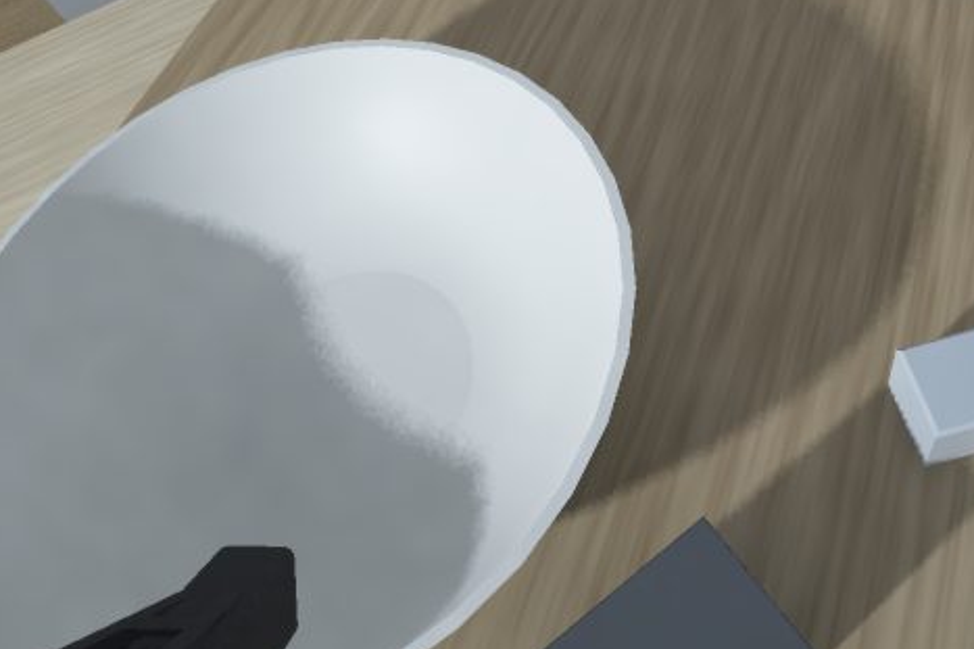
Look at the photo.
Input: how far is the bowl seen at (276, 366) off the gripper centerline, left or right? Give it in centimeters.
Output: Looks like 10.9 cm left.
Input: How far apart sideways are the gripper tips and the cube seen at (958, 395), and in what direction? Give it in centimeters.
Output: Close to 7.0 cm right.
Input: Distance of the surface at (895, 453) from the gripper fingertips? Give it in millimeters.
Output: 116 mm from the fingertips.
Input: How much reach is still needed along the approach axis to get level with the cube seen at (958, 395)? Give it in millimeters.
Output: 81 mm more.
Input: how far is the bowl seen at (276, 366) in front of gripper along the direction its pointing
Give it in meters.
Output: 0.141 m.
